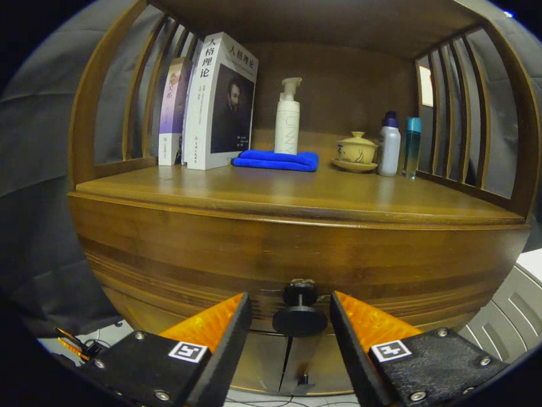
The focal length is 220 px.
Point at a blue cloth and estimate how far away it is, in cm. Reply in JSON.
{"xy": [276, 160], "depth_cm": 34.0}
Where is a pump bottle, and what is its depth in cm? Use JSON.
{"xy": [287, 118], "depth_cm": 36.0}
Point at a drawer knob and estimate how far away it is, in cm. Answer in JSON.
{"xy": [299, 309], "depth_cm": 11.4}
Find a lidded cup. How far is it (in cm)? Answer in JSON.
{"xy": [356, 151], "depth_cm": 35.0}
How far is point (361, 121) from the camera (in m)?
0.445
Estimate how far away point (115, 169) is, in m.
0.234
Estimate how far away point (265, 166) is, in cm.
33.7
